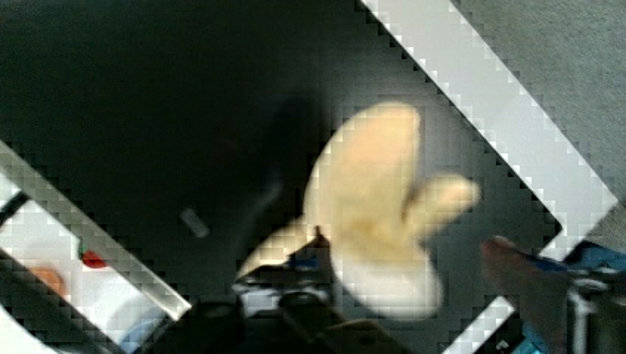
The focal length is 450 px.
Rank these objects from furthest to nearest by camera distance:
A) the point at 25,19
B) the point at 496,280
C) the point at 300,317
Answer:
the point at 25,19
the point at 496,280
the point at 300,317

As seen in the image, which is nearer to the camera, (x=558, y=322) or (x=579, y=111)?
(x=558, y=322)

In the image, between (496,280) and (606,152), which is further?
(606,152)

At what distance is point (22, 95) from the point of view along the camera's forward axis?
34.8 centimetres

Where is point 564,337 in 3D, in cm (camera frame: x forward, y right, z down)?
(11.8, 6.3, 4.3)

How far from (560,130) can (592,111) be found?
0.107 feet

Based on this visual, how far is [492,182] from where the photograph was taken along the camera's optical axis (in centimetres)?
41.1

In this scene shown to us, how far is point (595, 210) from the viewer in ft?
1.36

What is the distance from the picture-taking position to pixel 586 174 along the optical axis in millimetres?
414

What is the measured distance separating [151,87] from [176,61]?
0.094 feet

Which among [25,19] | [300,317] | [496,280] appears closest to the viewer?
[300,317]

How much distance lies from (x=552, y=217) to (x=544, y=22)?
17.8cm

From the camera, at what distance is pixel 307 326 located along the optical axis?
96 mm

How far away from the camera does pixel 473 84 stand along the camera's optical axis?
41.9cm

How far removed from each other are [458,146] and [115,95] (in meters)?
0.29

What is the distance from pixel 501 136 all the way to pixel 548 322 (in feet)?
1.04

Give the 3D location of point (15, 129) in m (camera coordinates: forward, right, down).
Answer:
(0.349, -0.233, -0.033)

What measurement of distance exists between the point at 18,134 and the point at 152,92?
4.17 inches

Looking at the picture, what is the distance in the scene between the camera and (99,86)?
0.35m

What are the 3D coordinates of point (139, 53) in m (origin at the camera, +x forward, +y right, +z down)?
(0.356, -0.141, -0.092)

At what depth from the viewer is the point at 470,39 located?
1.388ft

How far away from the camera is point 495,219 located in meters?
0.41
